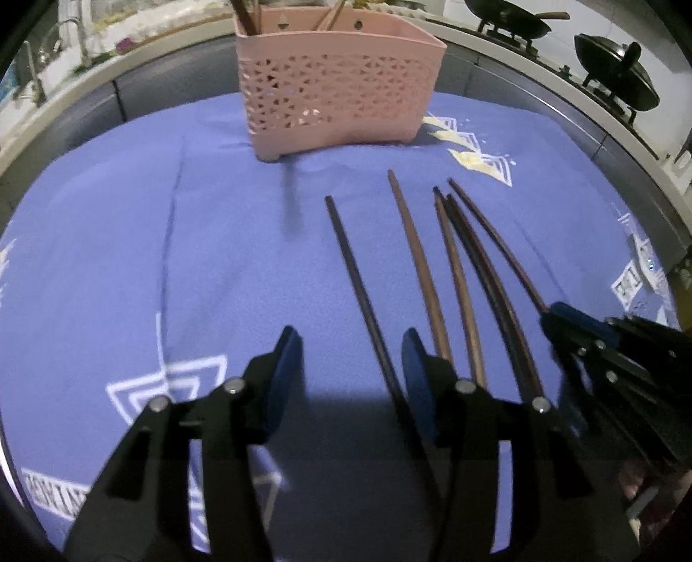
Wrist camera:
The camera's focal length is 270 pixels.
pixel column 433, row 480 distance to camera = 9.7 centimetres
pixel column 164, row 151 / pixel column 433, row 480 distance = 32.6 centimetres
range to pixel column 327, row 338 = 12.9 centimetres
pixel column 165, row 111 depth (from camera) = 25.6 centimetres
